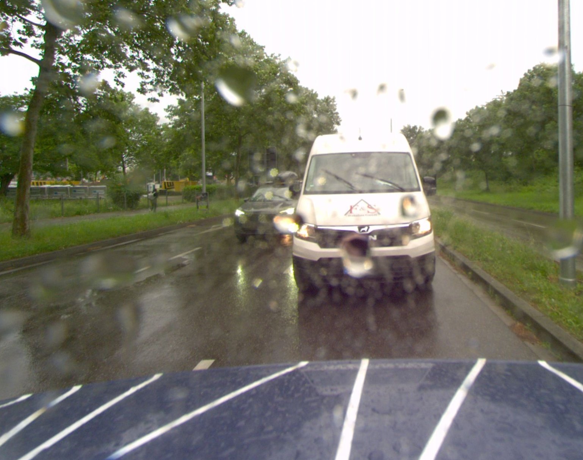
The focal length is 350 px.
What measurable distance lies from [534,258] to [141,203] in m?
31.4

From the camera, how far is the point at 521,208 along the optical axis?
19185 millimetres

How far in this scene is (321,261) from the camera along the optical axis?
174 inches

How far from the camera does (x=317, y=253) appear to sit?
436 cm

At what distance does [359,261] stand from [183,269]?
4824 millimetres

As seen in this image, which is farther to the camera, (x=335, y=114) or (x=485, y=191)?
(x=335, y=114)

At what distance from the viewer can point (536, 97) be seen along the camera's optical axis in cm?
1916

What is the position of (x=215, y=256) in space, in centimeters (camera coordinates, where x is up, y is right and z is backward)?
(-60, -172, -924)

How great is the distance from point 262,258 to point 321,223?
4315mm

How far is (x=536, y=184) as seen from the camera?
31.0 meters

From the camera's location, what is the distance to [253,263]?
8.07 metres

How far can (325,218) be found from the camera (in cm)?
463

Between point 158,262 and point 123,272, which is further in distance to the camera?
point 158,262

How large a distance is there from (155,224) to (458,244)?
11.8m

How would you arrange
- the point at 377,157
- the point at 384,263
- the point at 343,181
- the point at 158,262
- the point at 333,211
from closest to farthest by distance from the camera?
the point at 384,263, the point at 333,211, the point at 377,157, the point at 343,181, the point at 158,262

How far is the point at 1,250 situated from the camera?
34.9ft

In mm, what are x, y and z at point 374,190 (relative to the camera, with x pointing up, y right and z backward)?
(706, 1556, -6102)

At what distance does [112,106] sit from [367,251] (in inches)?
559

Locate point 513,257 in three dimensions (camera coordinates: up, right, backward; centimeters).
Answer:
(-53, 399, -559)

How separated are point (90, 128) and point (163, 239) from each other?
4.65m

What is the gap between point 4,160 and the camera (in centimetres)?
2905

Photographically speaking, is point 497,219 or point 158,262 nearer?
point 158,262

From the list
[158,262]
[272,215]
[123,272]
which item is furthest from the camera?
[272,215]
